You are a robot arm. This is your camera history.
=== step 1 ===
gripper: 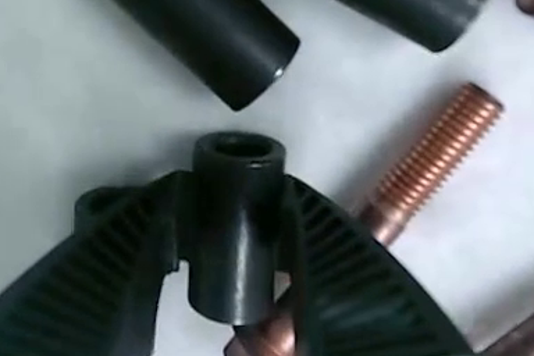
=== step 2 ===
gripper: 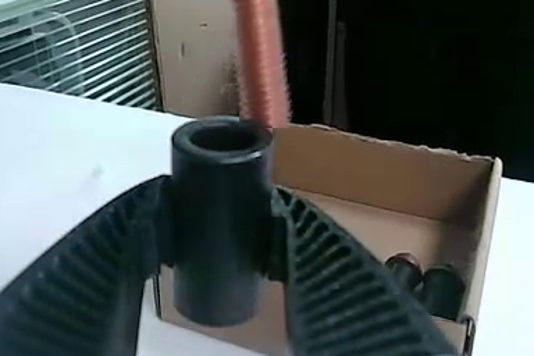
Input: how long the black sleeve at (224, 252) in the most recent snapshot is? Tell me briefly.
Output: It comes to about 4.6 cm.
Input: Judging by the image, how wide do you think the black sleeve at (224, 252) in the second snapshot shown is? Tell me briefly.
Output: Looks like 2.2 cm.
